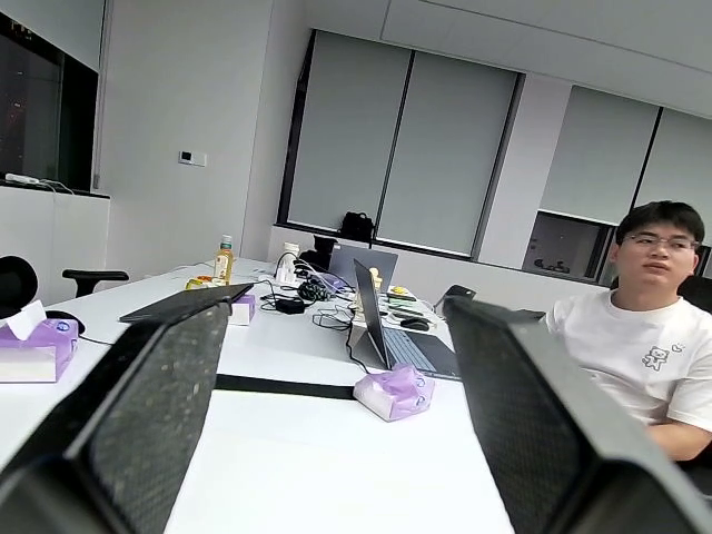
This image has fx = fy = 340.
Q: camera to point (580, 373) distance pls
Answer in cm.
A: Around 6.3 cm.
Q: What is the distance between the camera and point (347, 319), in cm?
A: Around 111.3 cm.
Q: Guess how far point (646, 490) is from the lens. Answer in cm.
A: Around 4.5 cm.
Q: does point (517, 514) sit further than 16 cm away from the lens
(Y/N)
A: N.
